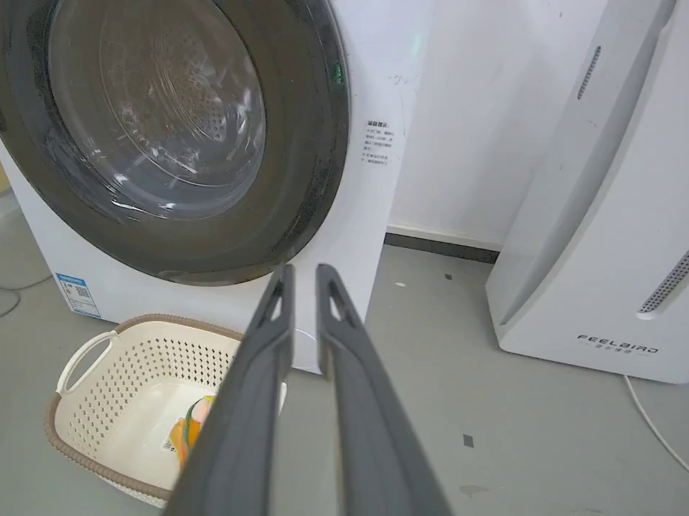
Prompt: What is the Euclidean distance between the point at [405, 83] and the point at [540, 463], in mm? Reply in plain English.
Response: The vector from the point at [405, 83] to the point at [540, 463] has a length of 634 mm.

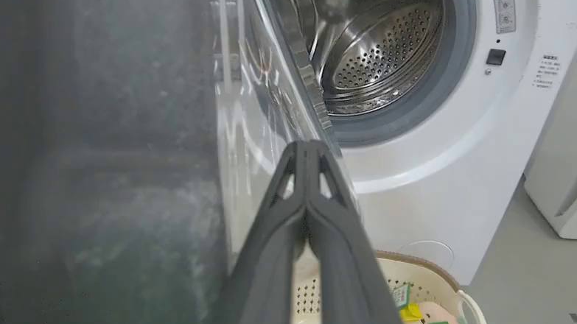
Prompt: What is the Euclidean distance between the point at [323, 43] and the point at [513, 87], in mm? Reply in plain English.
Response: The vector from the point at [323, 43] to the point at [513, 87] has a length of 465 mm.

